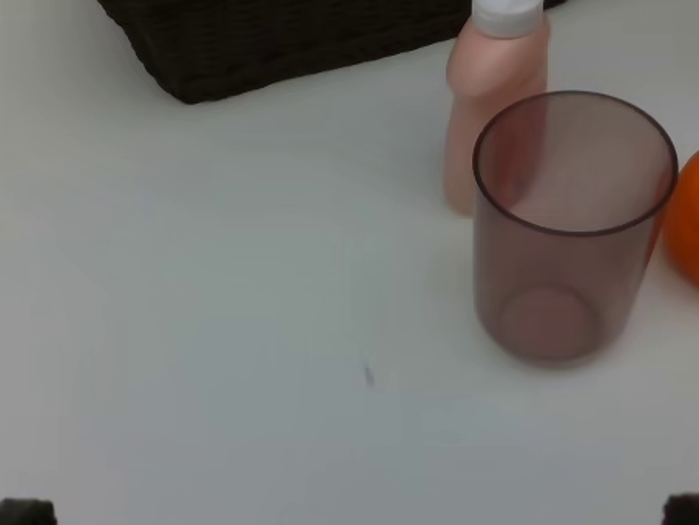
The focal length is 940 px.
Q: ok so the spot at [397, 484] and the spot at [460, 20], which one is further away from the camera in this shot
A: spot at [460, 20]
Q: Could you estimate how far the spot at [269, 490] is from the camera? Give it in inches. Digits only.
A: 14.7
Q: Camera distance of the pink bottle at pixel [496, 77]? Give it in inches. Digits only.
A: 15.4
